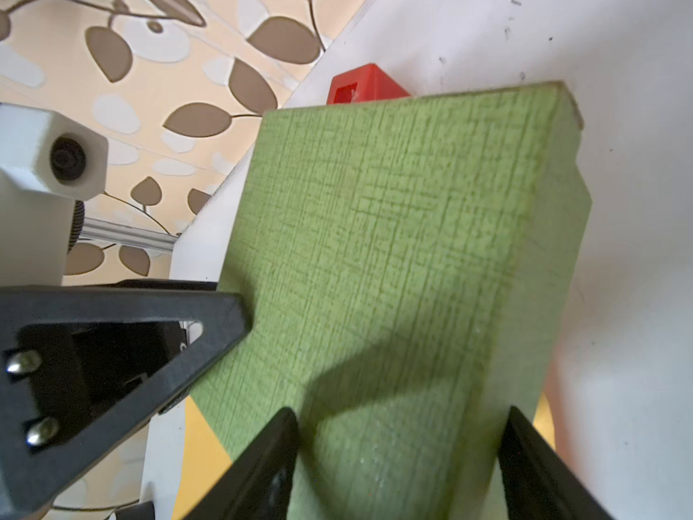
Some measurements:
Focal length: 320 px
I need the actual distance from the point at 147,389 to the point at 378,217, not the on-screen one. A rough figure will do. About 12 cm, straight-line.
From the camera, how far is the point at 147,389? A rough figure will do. I'd estimate 15 cm.
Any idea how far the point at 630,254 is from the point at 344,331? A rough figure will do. Looks like 16 cm.
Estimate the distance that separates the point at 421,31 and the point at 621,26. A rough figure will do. About 19 cm.
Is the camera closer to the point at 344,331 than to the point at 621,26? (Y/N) Y.
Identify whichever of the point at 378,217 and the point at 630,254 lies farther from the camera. It's the point at 630,254.
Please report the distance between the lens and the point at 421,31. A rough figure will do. 31 cm, roughly.
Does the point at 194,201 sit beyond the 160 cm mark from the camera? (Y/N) N.
